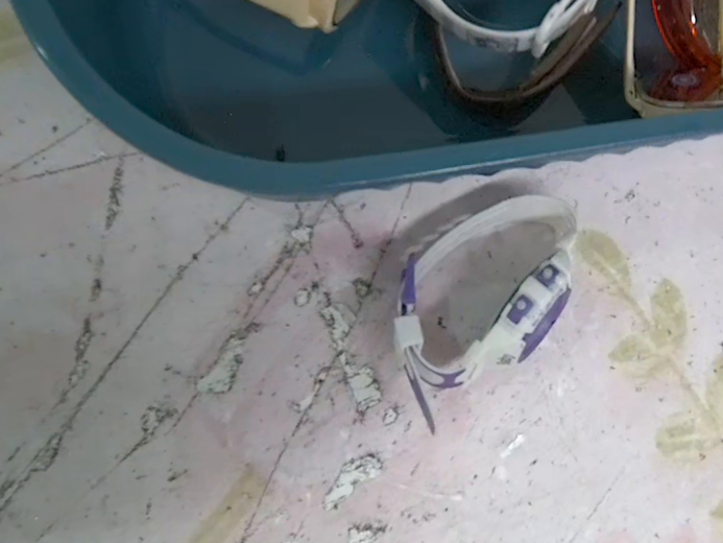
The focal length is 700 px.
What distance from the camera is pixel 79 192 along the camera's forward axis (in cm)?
21.8

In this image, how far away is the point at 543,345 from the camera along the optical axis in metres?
0.22

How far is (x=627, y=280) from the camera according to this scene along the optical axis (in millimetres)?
225

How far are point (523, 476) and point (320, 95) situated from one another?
124 mm

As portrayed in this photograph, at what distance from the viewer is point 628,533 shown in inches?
8.46

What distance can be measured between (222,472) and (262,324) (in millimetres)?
38

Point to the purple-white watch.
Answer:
(486, 308)

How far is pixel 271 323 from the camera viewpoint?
0.711 feet

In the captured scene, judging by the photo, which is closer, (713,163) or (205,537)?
(205,537)

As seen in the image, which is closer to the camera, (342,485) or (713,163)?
(342,485)

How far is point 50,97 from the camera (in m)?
0.22

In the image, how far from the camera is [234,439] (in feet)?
0.70

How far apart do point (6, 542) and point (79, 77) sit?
0.11 m

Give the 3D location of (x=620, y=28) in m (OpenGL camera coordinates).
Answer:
(0.088, 0.079, -0.230)

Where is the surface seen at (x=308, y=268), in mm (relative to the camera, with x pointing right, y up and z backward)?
(-13, 1, -220)

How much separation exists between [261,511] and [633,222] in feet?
0.46

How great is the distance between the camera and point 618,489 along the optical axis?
8.51 inches
